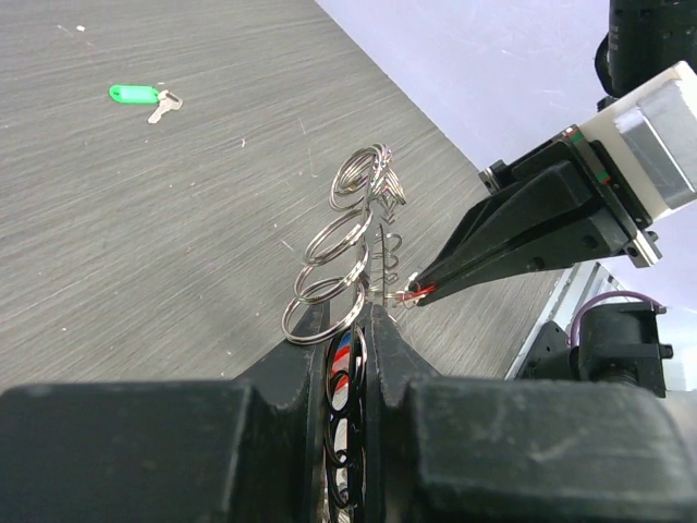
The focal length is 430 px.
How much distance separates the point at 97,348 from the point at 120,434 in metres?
0.335

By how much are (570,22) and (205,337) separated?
1.969 feet

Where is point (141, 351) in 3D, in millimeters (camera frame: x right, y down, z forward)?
(-161, 68, 329)

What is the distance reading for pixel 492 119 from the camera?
68.4 cm

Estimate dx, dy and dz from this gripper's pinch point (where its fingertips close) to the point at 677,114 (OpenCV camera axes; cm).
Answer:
(12.0, -7.0, 0.2)

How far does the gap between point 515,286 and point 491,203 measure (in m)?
0.340

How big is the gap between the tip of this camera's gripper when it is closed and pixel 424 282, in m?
0.130

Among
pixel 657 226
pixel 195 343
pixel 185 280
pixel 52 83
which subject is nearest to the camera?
pixel 195 343

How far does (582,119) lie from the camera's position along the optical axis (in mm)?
608

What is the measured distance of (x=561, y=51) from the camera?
58.4 cm

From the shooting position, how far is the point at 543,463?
0.031 m

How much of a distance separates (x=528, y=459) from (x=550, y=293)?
0.636 meters

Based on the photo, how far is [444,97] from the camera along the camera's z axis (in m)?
0.711

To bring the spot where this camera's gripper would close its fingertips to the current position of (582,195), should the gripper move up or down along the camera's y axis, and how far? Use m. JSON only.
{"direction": "up", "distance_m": 0.050}

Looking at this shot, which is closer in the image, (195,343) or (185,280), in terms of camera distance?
(195,343)

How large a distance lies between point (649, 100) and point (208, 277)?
1.105 feet

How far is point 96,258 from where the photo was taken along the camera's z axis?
0.348 meters

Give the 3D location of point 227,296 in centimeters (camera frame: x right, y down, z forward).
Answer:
(-10.9, 3.0, 38.3)

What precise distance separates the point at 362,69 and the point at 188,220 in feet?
1.366

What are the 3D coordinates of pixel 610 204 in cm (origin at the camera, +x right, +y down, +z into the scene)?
(12.5, -2.8, 20.3)

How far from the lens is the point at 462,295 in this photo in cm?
52.0

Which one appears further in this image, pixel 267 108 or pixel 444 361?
pixel 267 108

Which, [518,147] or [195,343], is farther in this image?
[518,147]

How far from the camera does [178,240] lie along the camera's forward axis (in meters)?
0.389

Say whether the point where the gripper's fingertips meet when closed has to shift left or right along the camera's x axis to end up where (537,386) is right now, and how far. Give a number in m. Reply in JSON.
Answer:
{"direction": "right", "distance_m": 0.018}

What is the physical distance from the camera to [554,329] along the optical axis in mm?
556

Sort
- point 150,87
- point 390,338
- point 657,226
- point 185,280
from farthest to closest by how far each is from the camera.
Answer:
point 657,226 → point 150,87 → point 185,280 → point 390,338
